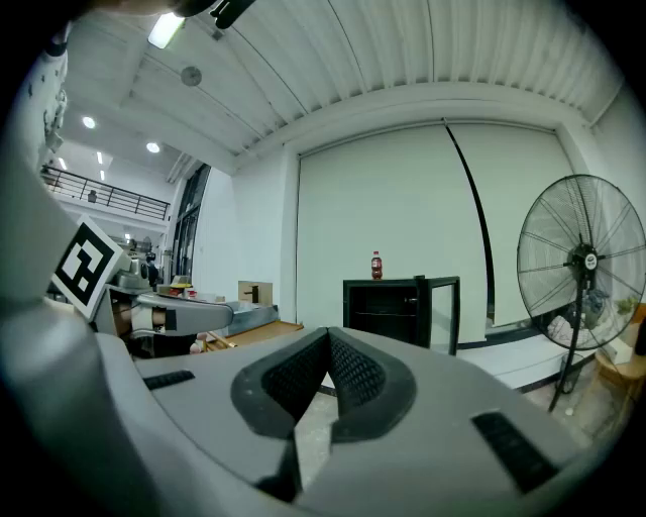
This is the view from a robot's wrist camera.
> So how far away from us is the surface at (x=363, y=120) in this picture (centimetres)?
Depth: 132.3 centimetres.
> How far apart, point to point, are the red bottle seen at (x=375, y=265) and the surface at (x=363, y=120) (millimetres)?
I get 1610 millimetres.
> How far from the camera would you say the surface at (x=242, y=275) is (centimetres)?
168.1 centimetres.
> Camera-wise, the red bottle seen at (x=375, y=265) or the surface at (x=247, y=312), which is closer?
That would be the red bottle seen at (x=375, y=265).
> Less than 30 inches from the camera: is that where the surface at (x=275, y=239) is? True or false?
false
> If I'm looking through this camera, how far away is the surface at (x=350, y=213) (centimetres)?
140.1 centimetres or so.
